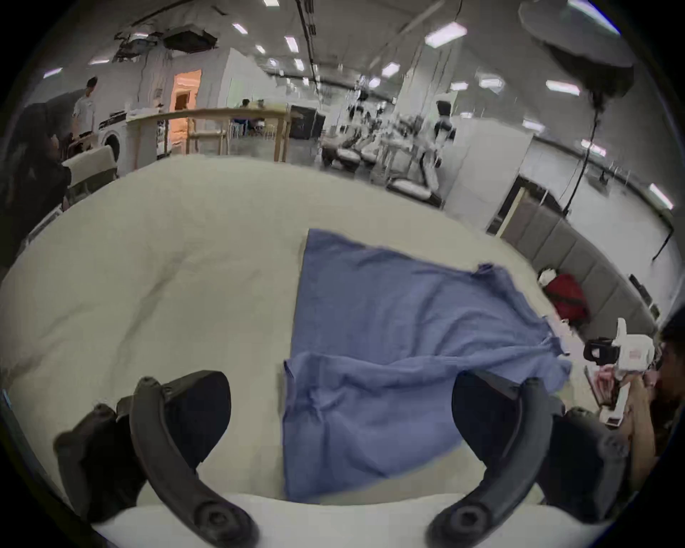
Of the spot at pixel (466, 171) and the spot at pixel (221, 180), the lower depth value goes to the spot at pixel (221, 180).
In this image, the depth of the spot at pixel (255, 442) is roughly 0.11 metres.
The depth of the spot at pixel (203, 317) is 0.18 metres.
